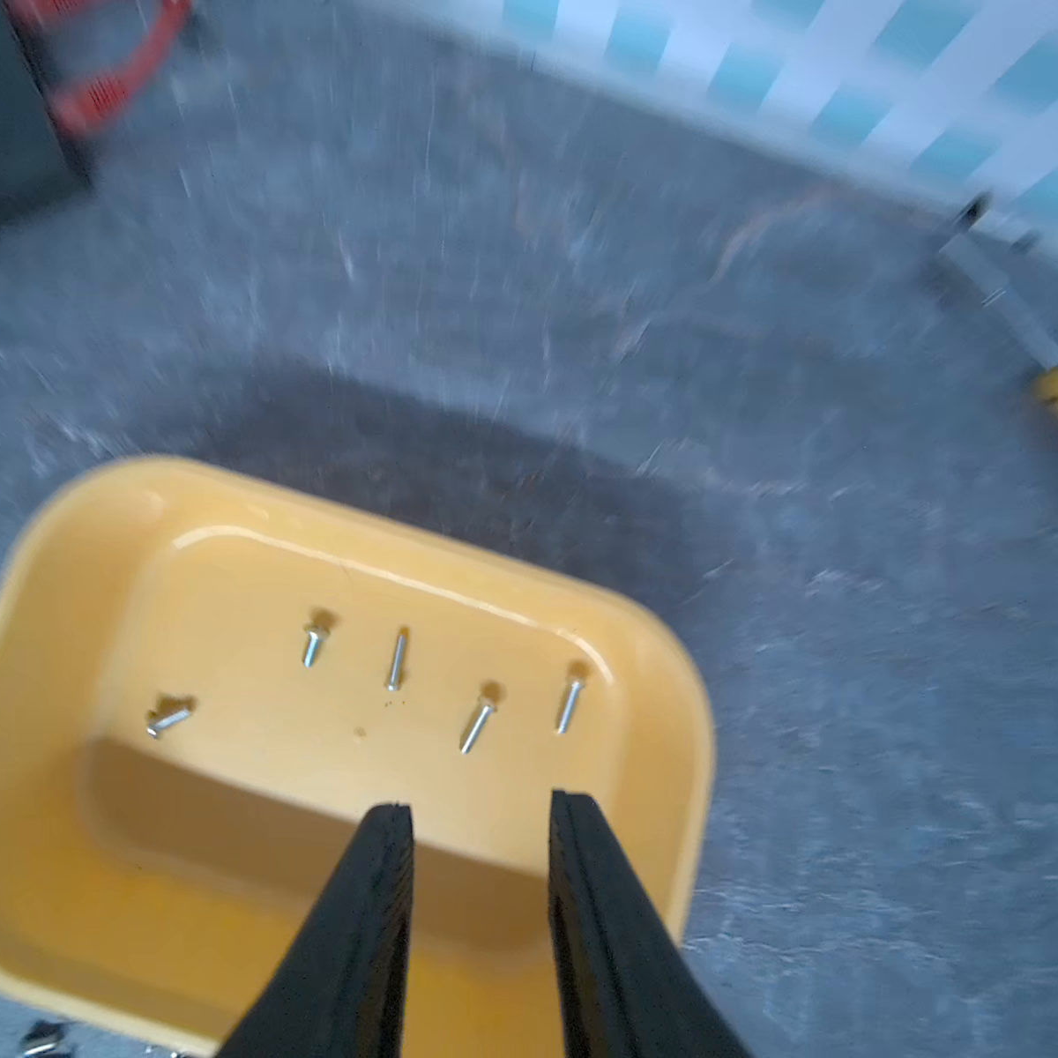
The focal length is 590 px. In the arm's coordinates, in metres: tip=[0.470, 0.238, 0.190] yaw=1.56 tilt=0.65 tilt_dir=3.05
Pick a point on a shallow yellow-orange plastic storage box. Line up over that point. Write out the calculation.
Shallow yellow-orange plastic storage box: pixel (15, 733)
Spot straight below the gripper: (461, 708)
Error right in the picture ≈ -0.164 m
Error up in the picture ≈ -0.005 m
Picture right, in the arm's axes = (cos(yaw), sin(yaw)) = (cos(1.56), sin(1.56)) = (0.011, 1.000)
Picture up, in the arm's axes = (-sin(yaw), cos(yaw)) = (-1.000, 0.011)
Move = error right * picture right + error up * picture up = -0.164 * (0.011, 1.000) + (-0.005) * (-1.000, 0.011) = (0.003, -0.164) m
Goal = tip + move = (0.470, 0.238) + (0.003, -0.164) = (0.473, 0.074) m
Length of the move = sqrt(0.003^2 + (-0.164)^2) = 0.164 m
Already lined up (within 0.02 m)? 0.164 >= 0.02, so no
